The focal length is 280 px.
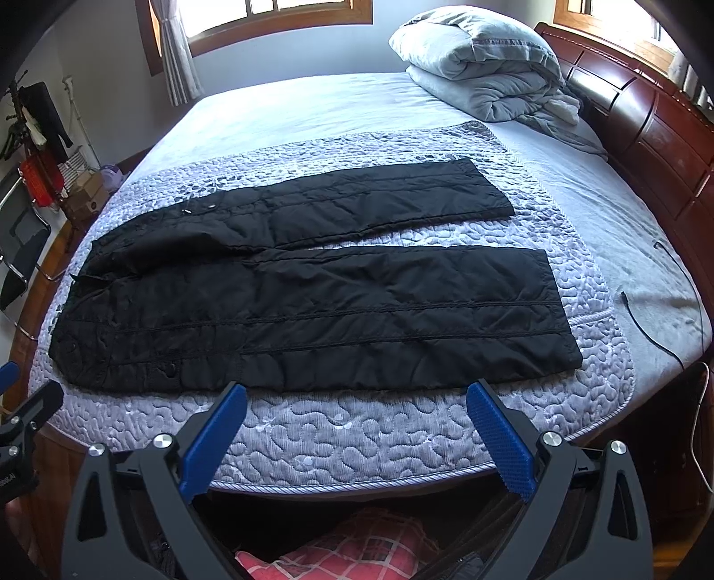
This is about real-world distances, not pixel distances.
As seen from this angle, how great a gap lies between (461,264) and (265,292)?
27.4cm

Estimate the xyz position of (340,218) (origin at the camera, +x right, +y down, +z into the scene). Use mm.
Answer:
(-27, -138, 428)

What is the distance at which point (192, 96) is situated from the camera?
4.118 feet

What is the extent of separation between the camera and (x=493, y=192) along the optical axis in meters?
0.454

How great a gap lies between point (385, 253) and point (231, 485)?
0.364 metres

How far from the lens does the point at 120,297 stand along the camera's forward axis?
1.133 ft

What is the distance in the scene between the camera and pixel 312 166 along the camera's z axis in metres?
0.567

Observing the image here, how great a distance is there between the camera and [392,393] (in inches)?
11.81

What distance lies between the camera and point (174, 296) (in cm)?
35.1

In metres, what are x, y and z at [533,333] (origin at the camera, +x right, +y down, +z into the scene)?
(0.235, 0.039, 0.308)

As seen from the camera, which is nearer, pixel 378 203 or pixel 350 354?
pixel 350 354

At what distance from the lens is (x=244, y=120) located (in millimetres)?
814

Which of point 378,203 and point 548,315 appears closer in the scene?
point 548,315

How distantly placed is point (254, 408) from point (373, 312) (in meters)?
0.185

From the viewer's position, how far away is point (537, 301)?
0.330 metres

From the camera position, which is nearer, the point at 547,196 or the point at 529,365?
the point at 529,365

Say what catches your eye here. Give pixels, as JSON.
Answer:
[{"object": "wooden headboard", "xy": [661, 138]}, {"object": "folded grey duvet", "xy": [481, 71]}]

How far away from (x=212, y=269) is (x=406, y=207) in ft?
1.078
